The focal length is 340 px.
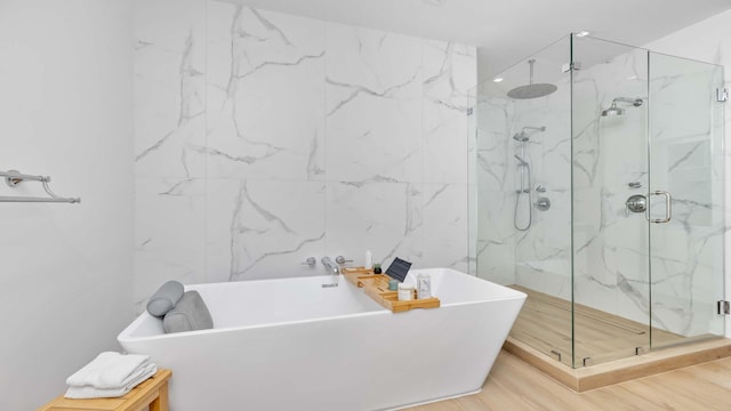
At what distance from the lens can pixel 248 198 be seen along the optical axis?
2588 mm

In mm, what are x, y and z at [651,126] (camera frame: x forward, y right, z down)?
(2541, 2114, -586)

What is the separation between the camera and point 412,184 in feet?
9.85

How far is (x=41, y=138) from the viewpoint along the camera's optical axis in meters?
1.50

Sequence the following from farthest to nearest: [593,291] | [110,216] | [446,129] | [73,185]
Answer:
[446,129]
[593,291]
[110,216]
[73,185]

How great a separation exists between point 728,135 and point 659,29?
1020 millimetres

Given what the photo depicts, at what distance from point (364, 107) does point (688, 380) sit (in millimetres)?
2889

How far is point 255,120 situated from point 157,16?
944 mm

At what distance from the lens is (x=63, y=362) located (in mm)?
1661

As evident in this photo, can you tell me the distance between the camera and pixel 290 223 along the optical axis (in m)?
2.68

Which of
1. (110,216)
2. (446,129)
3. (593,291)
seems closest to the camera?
(110,216)

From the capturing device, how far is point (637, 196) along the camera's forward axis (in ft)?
8.22

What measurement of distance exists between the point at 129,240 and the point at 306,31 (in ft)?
6.58

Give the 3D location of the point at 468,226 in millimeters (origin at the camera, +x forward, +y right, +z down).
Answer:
(3195, 960, 196)

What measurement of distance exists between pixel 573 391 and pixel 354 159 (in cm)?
215

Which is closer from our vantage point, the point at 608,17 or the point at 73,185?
the point at 73,185

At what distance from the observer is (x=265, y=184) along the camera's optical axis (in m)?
2.62

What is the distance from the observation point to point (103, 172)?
202cm

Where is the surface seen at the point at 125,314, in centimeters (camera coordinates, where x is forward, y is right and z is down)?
(230, -161, 73)

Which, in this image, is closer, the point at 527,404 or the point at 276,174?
the point at 527,404

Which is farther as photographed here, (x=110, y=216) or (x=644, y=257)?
(x=644, y=257)

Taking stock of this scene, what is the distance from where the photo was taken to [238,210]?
2.57m

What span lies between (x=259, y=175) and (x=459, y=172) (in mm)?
1758
